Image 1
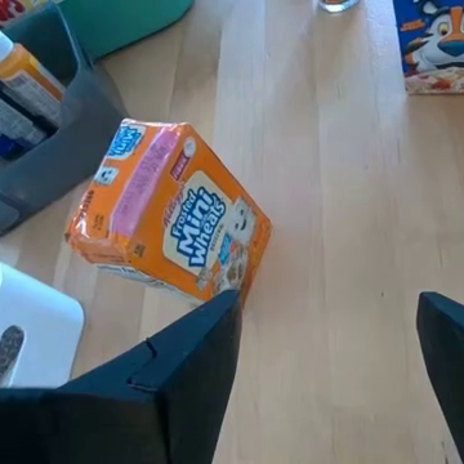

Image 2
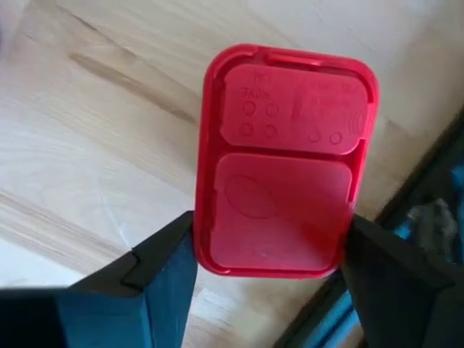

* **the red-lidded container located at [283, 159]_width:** 0.046 m
